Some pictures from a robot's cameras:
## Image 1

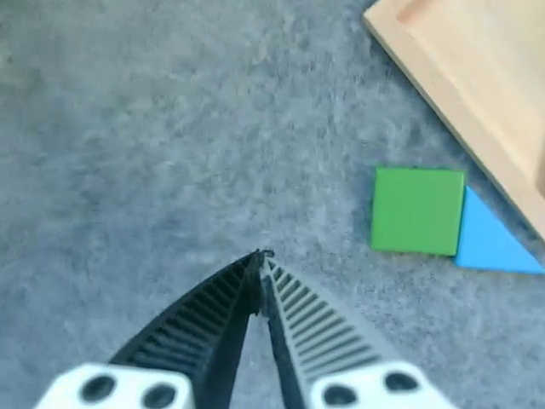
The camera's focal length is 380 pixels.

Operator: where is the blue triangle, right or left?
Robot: right
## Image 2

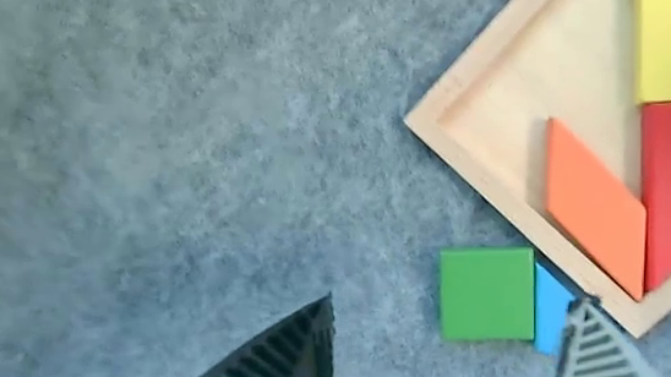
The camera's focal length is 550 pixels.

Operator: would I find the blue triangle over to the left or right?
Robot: right
